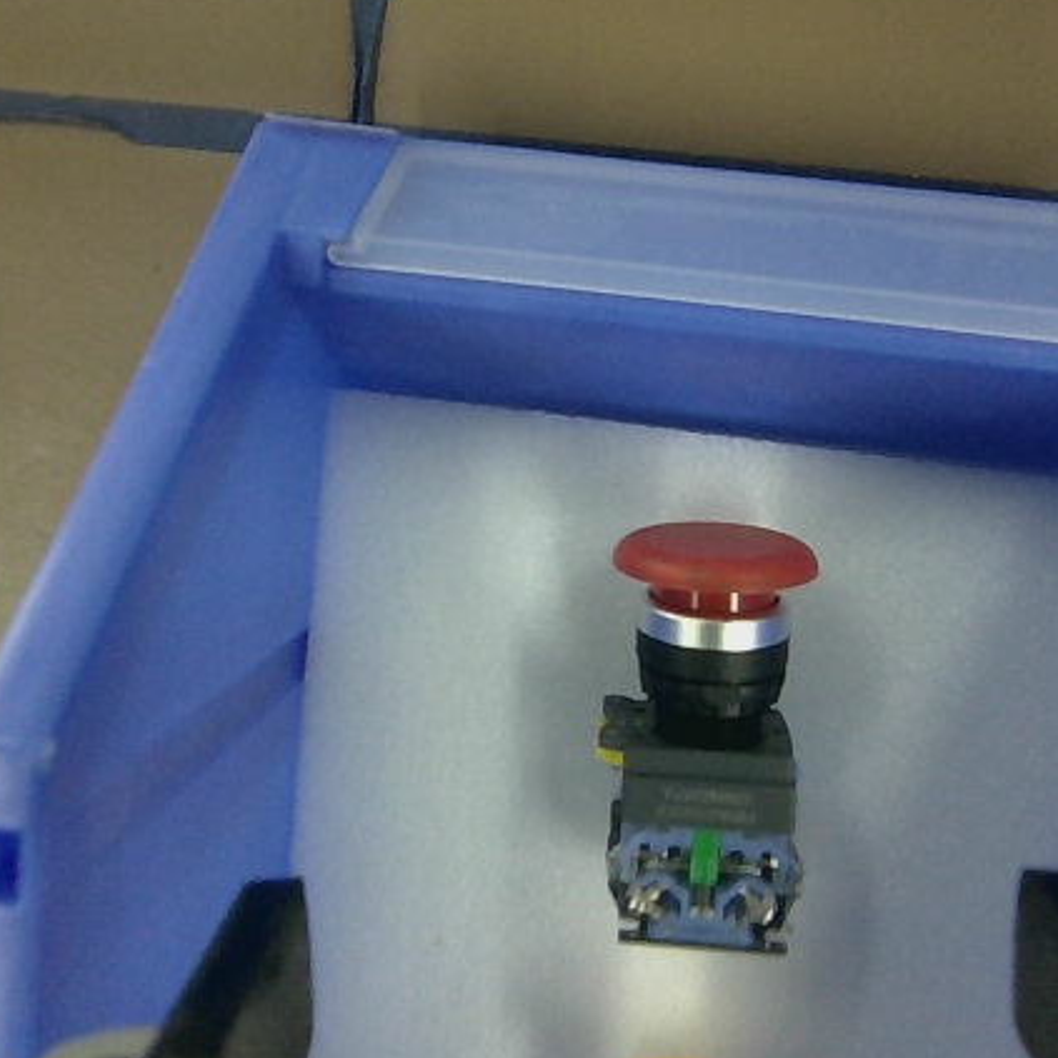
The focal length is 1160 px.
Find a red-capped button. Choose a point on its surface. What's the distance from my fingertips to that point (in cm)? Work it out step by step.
Where the fingertips would meet: at (658, 910), depth ≈ 16.0 cm
Red-capped button: at (711, 569), depth ≈ 21.0 cm
Ahead = object depth - fingertip depth = 21.0 - 16.0 = 5.0 cm
Right of the fingertips ≈ 1.3 cm
Down from the fingertips ≈ -4.3 cm
Distance = √(ahead² + right² + down²) = √(5.0² + 1.3² + (-4.3)²) = 6.7 cm
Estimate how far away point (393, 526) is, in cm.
24.8
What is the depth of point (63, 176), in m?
0.28
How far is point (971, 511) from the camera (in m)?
0.24
